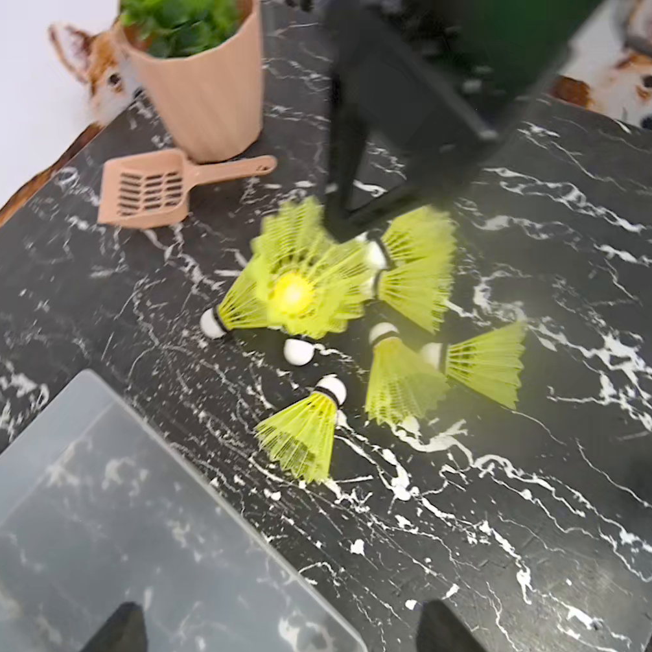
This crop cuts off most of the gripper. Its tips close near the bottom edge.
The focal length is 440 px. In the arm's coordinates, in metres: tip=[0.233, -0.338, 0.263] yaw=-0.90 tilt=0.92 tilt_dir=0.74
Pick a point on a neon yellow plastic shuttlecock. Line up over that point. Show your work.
Neon yellow plastic shuttlecock: pixel (308, 416)
Going straight down, the gripper lands at: (319, 608)
Offset right in the picture ≈ -0.003 m
Offset up in the picture ≈ 0.125 m
Picture right, in the arm's axes = (cos(yaw), sin(yaw)) = (cos(-0.90), sin(-0.90)) = (0.622, -0.783)
Picture up, in the arm's axes = (-sin(yaw), cos(yaw)) = (0.783, 0.622)
Move = offset right × picture right + offset up × picture up = -0.003 × (0.622, -0.783) + 0.125 × (0.783, 0.622) = (0.096, 0.080) m
New position = tip + move = (0.233, -0.338) + (0.096, 0.080) = (0.329, -0.258) m
Length of the move = √(0.096² + 0.080²) = 0.125 m
Lined up before the move (within 0.02 m)? 0.125 ≥ 0.02, so no
